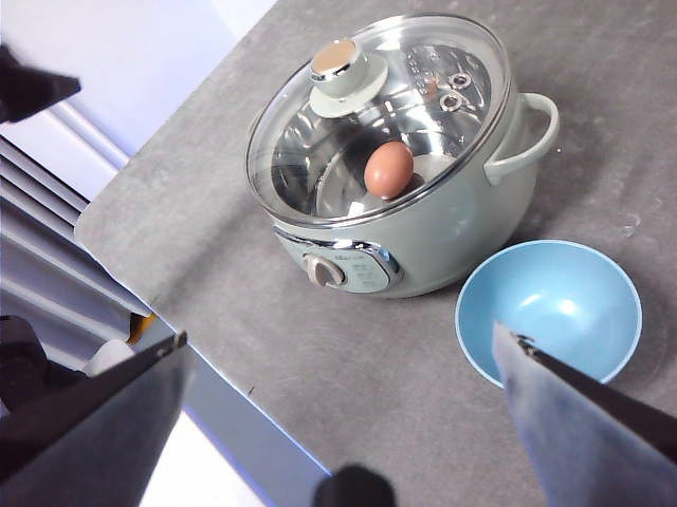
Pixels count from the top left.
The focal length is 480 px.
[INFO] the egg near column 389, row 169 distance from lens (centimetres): 43
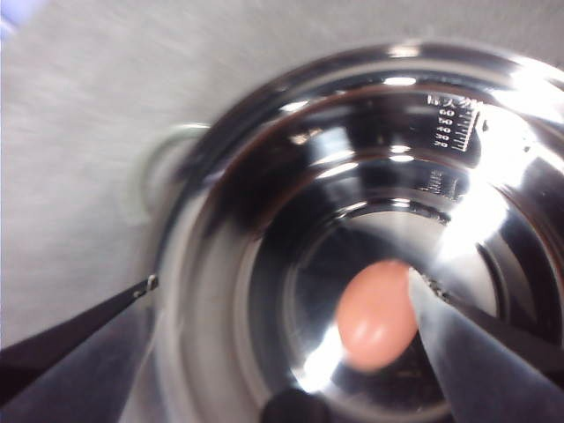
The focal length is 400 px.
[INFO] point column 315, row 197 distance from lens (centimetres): 26
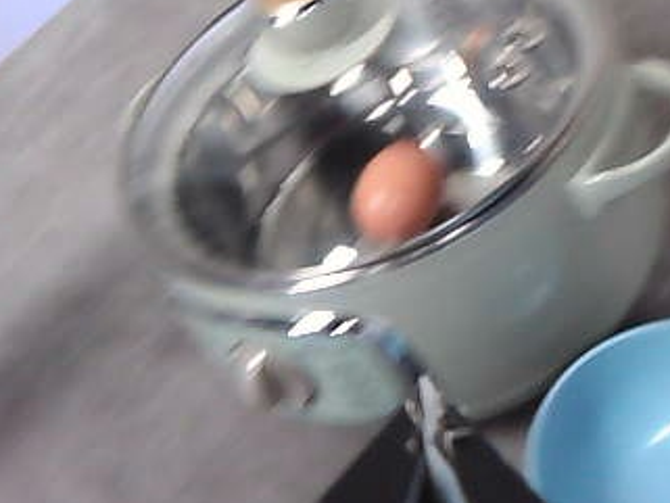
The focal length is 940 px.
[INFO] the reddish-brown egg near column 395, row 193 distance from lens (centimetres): 45
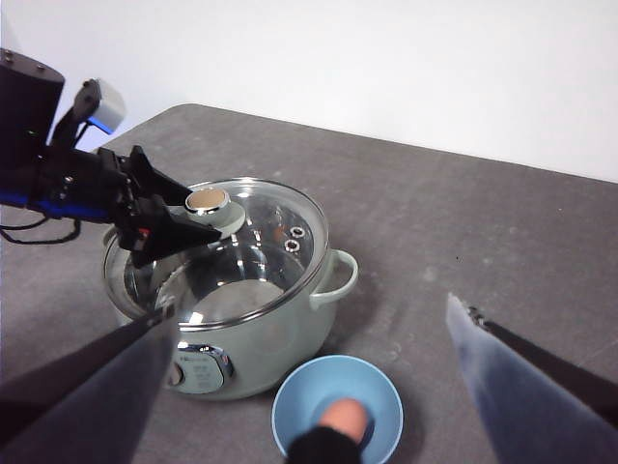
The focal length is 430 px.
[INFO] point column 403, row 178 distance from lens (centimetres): 78
